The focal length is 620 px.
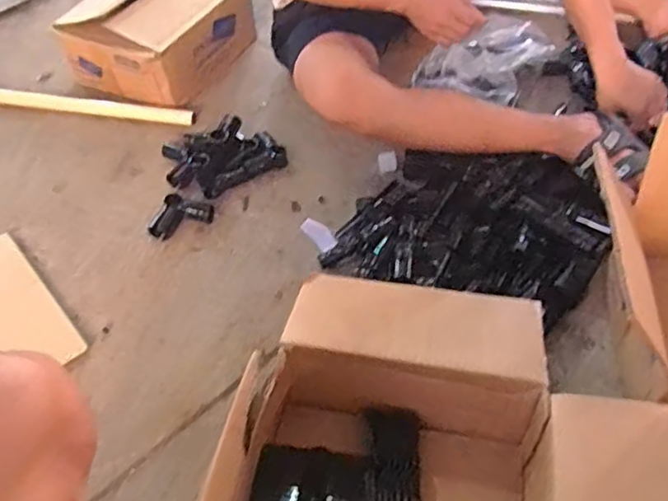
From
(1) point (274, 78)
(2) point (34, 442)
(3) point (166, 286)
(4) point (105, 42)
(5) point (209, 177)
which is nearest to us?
(2) point (34, 442)

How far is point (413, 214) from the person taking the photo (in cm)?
95.5

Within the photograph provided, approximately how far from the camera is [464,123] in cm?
101.3

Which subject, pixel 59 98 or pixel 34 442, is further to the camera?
pixel 59 98

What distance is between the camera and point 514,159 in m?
1.053

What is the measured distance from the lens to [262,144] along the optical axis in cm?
112.0

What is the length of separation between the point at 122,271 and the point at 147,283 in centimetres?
5.0

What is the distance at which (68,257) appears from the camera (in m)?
0.995

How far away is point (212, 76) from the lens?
127.6 cm

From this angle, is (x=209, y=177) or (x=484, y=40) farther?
(x=484, y=40)

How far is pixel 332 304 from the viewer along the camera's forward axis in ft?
2.541

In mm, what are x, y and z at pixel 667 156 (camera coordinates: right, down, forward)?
(432, -121, 805)

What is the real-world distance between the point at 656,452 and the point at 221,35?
3.584 ft

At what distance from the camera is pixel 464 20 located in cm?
106.5

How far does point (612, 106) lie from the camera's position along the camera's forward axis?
109.6cm

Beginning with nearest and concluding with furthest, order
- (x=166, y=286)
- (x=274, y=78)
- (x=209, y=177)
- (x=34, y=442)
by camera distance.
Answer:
(x=34, y=442), (x=166, y=286), (x=209, y=177), (x=274, y=78)

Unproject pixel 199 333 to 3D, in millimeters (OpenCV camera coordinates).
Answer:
(-191, 118, 883)

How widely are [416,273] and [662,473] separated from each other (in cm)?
41.6

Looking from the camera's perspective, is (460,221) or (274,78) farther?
(274,78)

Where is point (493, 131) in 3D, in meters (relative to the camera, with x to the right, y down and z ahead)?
(0.263, -0.196, 1.021)

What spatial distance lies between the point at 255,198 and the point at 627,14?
0.924 meters

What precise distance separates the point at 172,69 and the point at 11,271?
488mm

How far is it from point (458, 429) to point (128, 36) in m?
0.919
